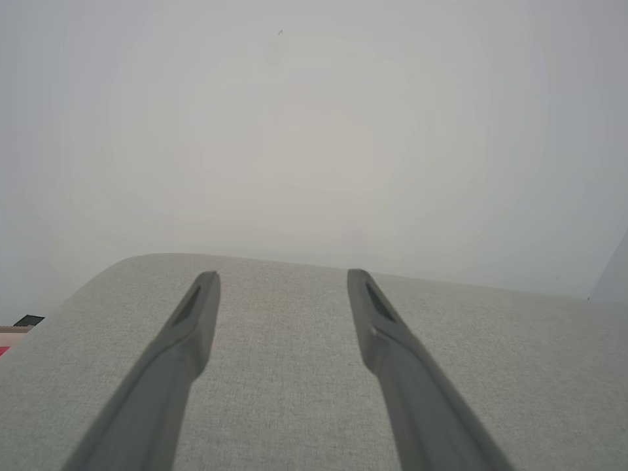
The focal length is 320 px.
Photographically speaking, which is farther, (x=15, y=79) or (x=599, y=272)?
(x=599, y=272)

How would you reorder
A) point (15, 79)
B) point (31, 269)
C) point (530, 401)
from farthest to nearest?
point (31, 269)
point (15, 79)
point (530, 401)

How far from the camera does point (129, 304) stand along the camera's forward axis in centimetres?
36.3

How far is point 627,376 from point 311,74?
570mm

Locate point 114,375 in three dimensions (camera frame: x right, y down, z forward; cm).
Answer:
(-17.3, 12.2, 26.6)

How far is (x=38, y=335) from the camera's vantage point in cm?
30.8

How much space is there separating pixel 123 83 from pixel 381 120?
18.79 inches

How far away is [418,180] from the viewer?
0.646 meters

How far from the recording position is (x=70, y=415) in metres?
0.231

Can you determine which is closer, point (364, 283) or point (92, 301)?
point (364, 283)

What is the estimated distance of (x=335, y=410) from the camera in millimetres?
262

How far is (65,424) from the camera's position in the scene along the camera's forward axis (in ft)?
0.738

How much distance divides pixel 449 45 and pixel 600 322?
18.15 inches

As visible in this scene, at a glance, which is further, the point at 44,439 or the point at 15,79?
the point at 15,79

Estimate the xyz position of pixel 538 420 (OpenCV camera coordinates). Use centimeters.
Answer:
(18.3, 15.2, 27.3)

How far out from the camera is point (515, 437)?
0.258 metres

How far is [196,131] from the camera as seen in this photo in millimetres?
591

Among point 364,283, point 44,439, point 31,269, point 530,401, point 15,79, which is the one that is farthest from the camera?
point 31,269

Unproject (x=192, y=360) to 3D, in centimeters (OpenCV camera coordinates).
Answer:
(-2.9, 3.0, 7.6)

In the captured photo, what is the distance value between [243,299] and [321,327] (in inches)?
3.98

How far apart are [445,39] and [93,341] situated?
2.147 ft

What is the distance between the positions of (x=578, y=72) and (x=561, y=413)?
57.3cm

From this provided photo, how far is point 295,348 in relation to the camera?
0.316 metres
